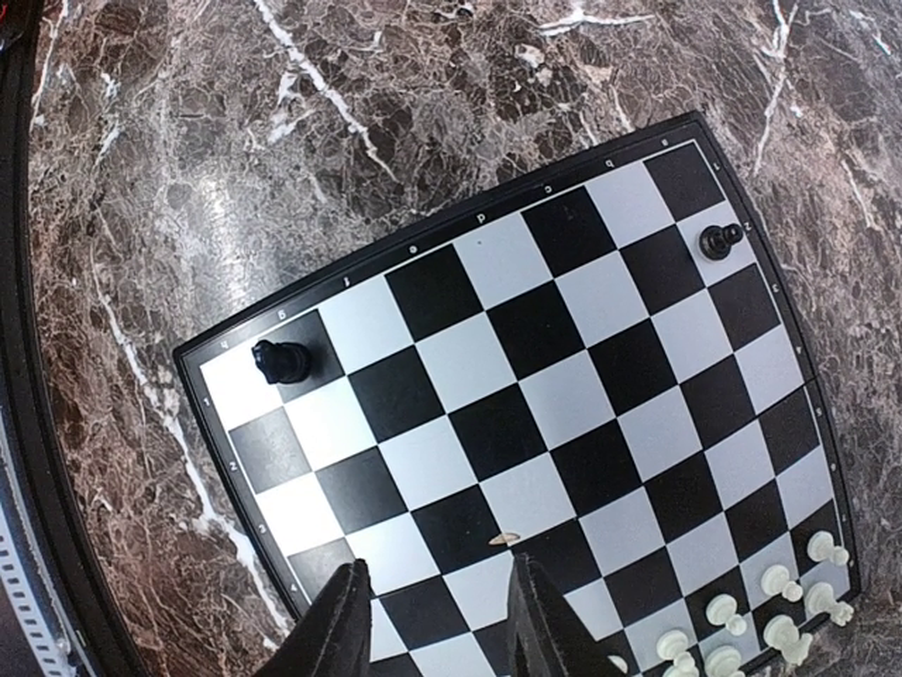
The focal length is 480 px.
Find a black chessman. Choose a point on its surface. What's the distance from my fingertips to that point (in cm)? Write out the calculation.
Where the fingertips would meet: pixel (439, 585), depth ~ 9.4 cm
Black chessman: pixel (283, 363), depth ~ 18.5 cm
Ahead = object depth - fingertip depth = 18.5 - 9.4 = 9.1 cm
Right of the fingertips ~ -6.1 cm
Down from the fingertips ~ -4.3 cm
Total distance = sqrt(ahead**2 + right**2 + down**2) = sqrt(9.1**2 + (-6.1)**2 + (-4.3)**2) = 11.8 cm
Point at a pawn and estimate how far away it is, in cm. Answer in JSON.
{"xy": [822, 598], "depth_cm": 16.9}
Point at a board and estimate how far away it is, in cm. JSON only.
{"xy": [543, 374], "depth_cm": 19.3}
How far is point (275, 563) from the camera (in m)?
0.198
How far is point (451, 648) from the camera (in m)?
0.190
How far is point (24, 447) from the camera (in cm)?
22.9
